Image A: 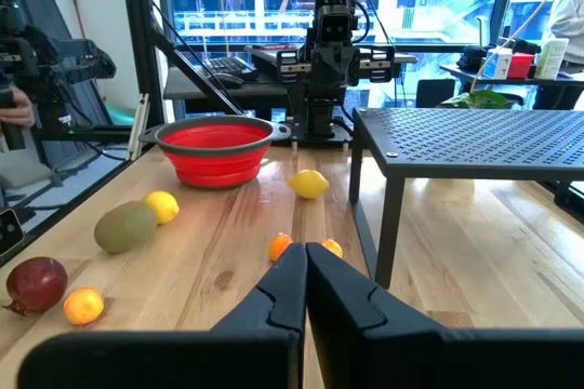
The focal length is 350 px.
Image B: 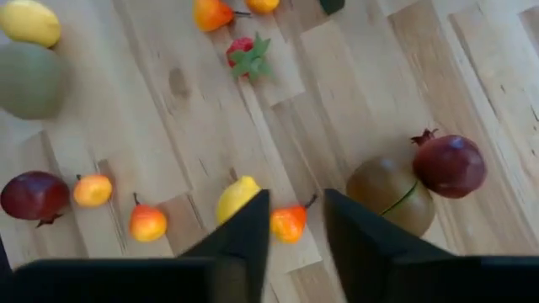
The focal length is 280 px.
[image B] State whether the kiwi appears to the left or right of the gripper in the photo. right
